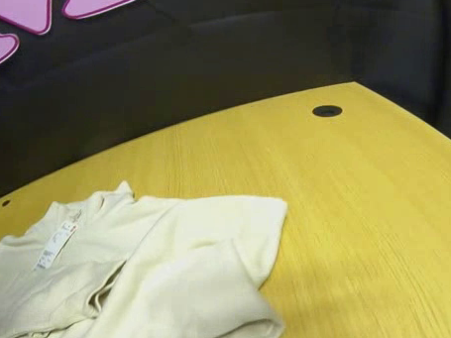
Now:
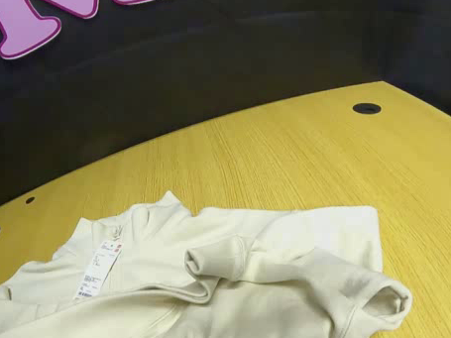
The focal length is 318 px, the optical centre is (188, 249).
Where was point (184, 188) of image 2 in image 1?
[134, 188]
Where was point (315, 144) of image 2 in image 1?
[259, 147]
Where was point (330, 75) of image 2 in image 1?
[287, 80]
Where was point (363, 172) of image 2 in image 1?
[297, 173]
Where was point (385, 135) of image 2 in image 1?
[338, 138]
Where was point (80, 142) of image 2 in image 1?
[48, 149]
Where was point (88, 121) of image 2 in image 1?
[54, 130]
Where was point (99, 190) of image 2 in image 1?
[64, 194]
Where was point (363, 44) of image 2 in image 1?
[320, 46]
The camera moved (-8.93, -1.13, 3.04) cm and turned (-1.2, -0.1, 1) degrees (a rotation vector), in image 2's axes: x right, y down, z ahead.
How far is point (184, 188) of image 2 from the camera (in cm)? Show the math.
In image 1: (134, 188)
Lens distortion: too large to triangulate
Depth: about 49.5 cm
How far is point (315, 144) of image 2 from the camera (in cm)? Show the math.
In image 1: (259, 147)
Lens distortion: too large to triangulate
Depth: about 46.1 cm
